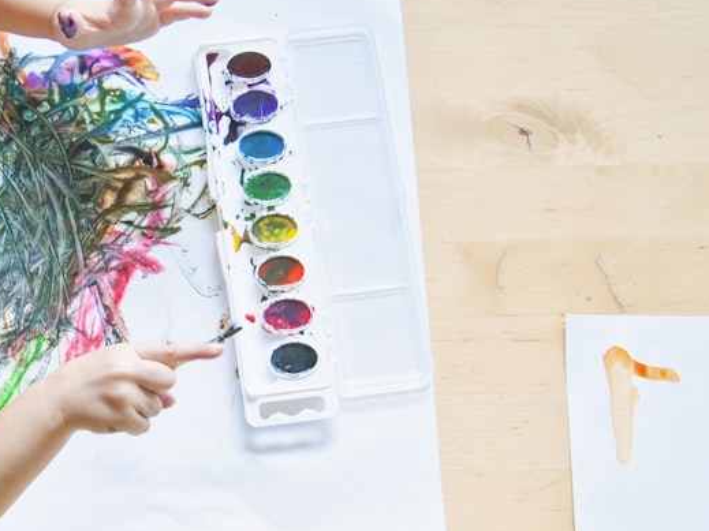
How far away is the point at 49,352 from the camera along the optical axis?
2.10ft

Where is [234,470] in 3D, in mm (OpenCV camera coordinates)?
(-78, 133, 643)

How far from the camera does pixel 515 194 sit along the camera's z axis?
71 cm

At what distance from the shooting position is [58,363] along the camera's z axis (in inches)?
25.2

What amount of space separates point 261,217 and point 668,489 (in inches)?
12.5

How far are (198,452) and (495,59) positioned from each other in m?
0.34

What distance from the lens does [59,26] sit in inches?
25.0

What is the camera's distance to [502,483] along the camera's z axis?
2.19ft

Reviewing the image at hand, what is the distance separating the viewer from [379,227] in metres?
0.69

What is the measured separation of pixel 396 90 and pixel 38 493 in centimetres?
36

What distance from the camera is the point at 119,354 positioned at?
593 mm

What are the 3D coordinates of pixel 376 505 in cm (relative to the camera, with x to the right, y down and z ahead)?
(1, 16, 65)

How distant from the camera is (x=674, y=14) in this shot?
2.43 ft

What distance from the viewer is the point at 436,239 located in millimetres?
692

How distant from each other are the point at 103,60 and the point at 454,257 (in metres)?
0.28

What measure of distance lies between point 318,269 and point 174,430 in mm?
145

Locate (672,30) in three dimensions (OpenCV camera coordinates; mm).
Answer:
(221, -165, 739)

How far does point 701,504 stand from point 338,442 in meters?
0.24
